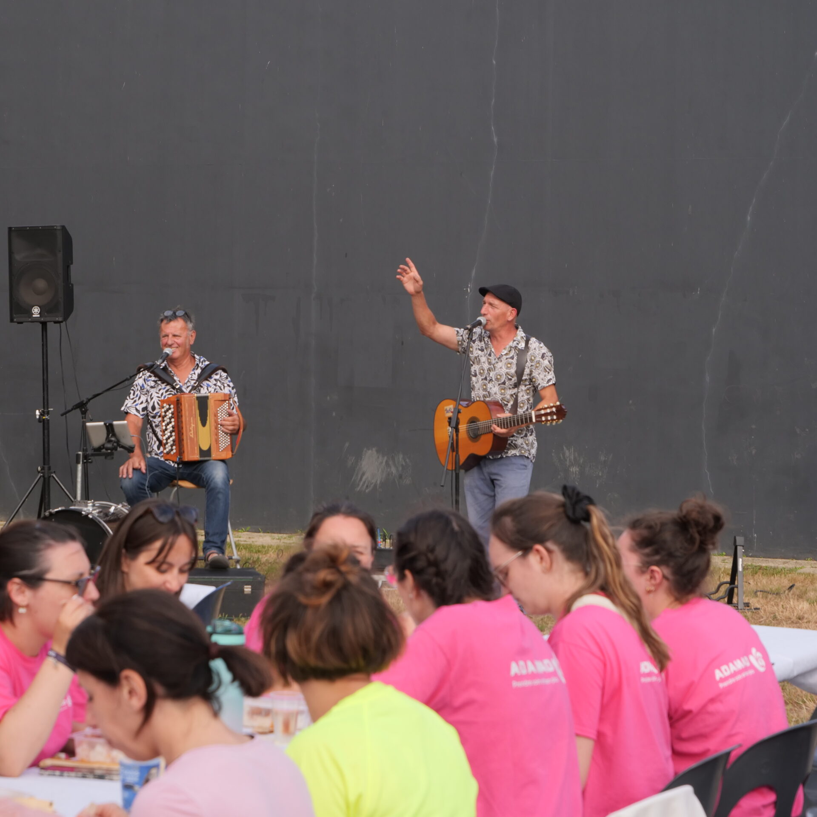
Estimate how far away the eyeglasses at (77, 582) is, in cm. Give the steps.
Endpoints: (34, 579), (100, 568)
Actual size ≈ 13.1 cm
Size in the image = √((100 - 34)² + (579 - 568)²) = 67 px
Focal length ≈ 2640 px
Distance = focal length · actual size / size in the image = 2640 · 13.1 / 67 = 516.2 cm
